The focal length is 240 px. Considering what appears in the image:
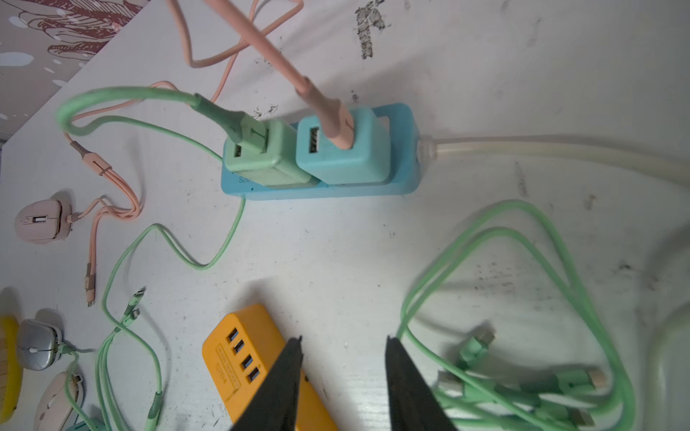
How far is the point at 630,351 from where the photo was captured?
0.121 metres

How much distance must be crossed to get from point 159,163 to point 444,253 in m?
0.331

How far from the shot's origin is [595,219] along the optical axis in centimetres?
13.1

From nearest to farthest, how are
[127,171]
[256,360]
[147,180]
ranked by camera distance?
1. [256,360]
2. [147,180]
3. [127,171]

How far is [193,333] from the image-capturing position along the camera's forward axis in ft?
0.803

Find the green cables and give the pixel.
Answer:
(474, 353)

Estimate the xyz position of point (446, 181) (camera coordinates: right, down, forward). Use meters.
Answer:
(0.070, -0.020, 0.163)

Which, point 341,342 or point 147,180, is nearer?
point 341,342

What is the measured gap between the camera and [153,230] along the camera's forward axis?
28.7 cm

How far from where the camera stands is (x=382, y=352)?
16.9cm

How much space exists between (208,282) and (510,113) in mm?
285

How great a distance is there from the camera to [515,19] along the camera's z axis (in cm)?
15.6

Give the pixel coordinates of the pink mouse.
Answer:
[37, 220]

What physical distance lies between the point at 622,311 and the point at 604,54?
0.132 metres

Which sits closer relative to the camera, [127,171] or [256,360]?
[256,360]

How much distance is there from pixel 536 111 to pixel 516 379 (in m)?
0.148

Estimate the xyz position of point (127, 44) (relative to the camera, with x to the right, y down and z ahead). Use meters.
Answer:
(-0.319, -0.231, 0.357)

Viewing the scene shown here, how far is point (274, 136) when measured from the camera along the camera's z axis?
0.128 m

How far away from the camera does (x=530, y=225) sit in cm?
14.2
